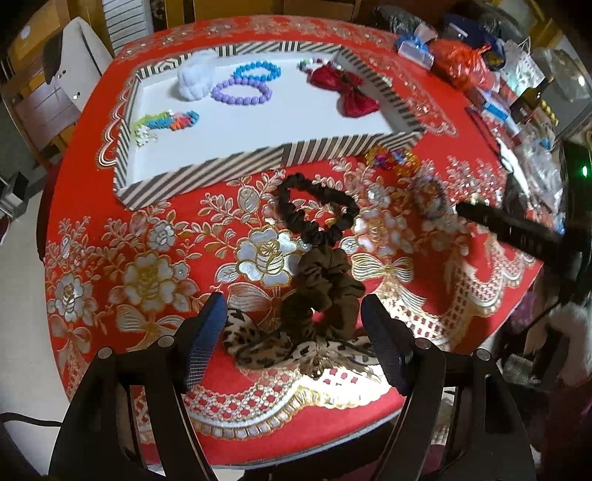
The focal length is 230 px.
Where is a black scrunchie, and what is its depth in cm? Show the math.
Location: (295, 221)
Edge pixels: (277, 196), (349, 228)
Span in pixels = sqrt((349 - 277)^2 + (228 - 196)^2) = 79 px
Actual span ≈ 6.5 cm
Distance = focal length * actual span / span in pixels = 230 * 6.5 / 79 = 18.9 cm
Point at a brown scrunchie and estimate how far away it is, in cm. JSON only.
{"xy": [323, 284], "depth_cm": 15.9}
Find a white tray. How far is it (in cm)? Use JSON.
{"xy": [300, 125], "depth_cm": 22.9}
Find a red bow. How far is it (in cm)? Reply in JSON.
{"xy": [328, 77], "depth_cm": 25.2}
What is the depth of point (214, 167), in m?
0.17
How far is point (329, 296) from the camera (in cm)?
15.8
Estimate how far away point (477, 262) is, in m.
0.22
